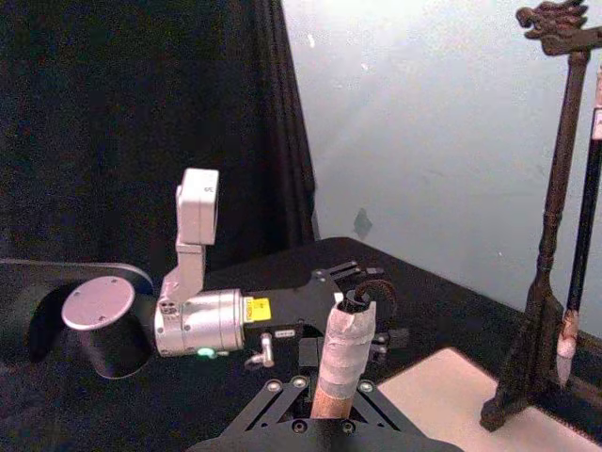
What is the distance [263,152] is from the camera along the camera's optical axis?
3.102 ft

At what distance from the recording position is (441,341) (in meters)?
0.488

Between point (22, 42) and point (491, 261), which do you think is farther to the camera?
point (22, 42)

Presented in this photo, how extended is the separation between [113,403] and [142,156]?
50.9cm

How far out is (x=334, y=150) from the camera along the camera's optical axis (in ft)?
2.805

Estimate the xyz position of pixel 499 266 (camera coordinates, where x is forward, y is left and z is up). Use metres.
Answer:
(0.546, -0.298, -0.060)

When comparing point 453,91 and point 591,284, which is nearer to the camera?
point 591,284

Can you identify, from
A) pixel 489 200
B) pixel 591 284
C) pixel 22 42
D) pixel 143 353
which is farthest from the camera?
pixel 22 42

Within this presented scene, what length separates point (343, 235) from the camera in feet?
3.011

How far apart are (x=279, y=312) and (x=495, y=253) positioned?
373mm

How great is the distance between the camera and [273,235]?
100.5cm

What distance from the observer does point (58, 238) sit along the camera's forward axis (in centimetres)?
72.1

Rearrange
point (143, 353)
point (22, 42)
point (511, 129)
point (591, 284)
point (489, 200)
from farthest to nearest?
point (22, 42)
point (489, 200)
point (511, 129)
point (591, 284)
point (143, 353)

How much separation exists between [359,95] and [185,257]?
570mm

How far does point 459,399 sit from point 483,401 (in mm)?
24

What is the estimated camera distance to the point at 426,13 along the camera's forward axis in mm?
545

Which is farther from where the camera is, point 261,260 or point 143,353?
point 261,260

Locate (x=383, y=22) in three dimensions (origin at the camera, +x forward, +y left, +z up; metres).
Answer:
(0.625, -0.143, 0.347)

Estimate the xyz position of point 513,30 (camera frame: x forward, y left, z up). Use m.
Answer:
(0.445, -0.260, 0.237)

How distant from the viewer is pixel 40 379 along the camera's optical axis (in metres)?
0.752

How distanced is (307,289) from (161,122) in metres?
0.603

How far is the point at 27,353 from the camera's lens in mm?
313

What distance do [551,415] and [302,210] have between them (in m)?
0.712
